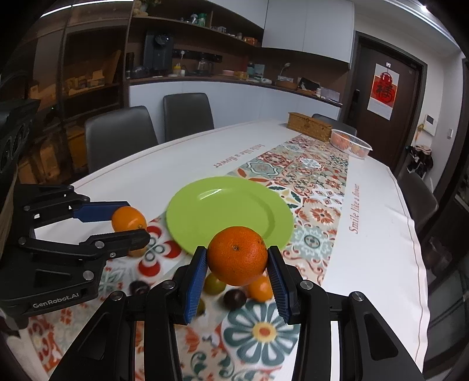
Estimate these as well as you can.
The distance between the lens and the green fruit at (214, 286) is 197 mm.
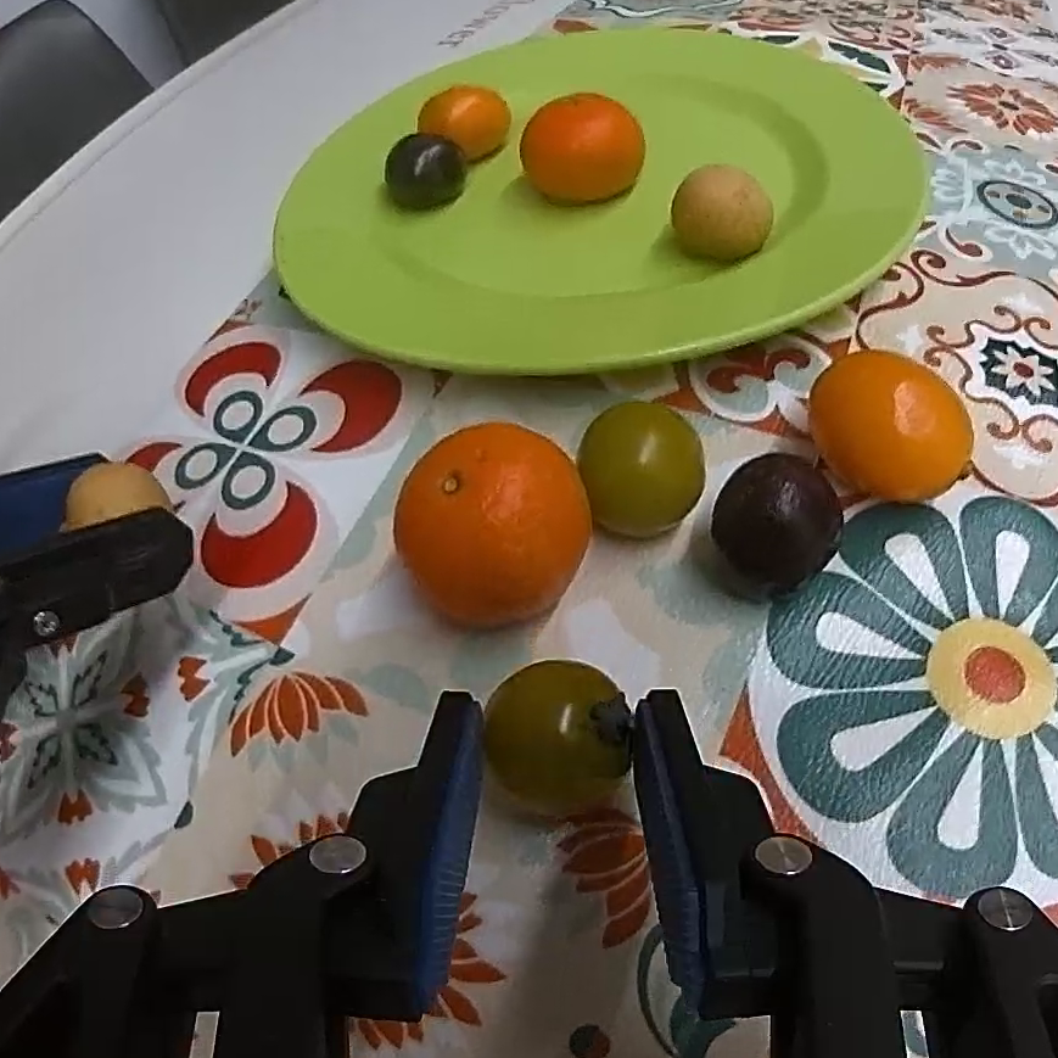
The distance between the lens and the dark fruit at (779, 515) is 138 mm.
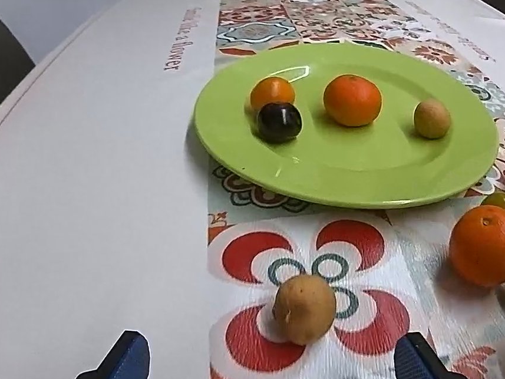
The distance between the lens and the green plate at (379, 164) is 214 mm.
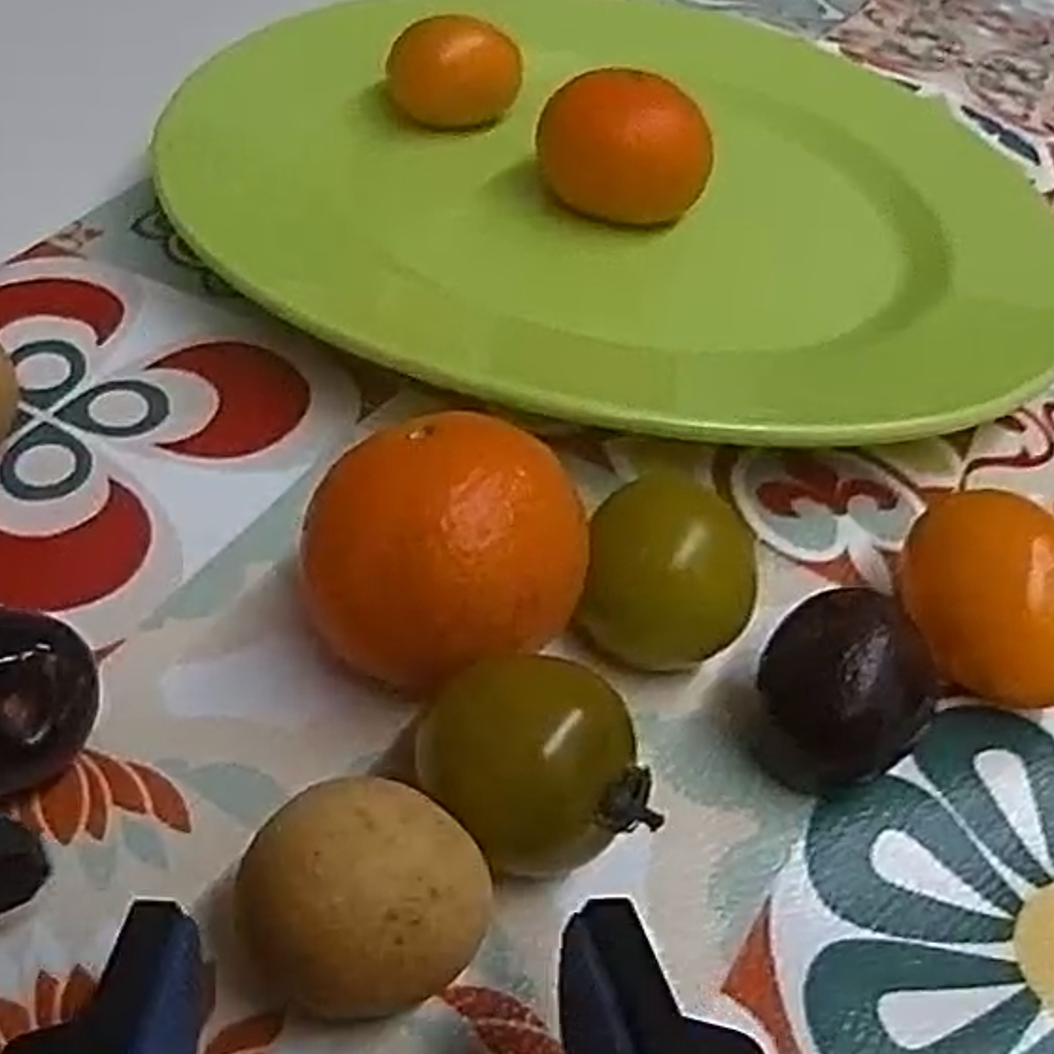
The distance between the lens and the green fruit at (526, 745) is 134 mm.
